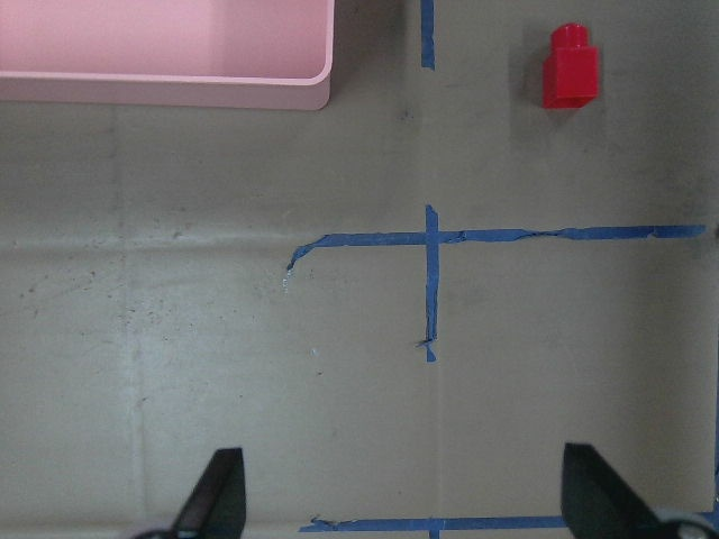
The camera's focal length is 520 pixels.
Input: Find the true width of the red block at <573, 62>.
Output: About 3.8 cm
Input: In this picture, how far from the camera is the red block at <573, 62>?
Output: About 38.0 cm
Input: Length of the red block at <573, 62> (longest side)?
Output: About 5.9 cm
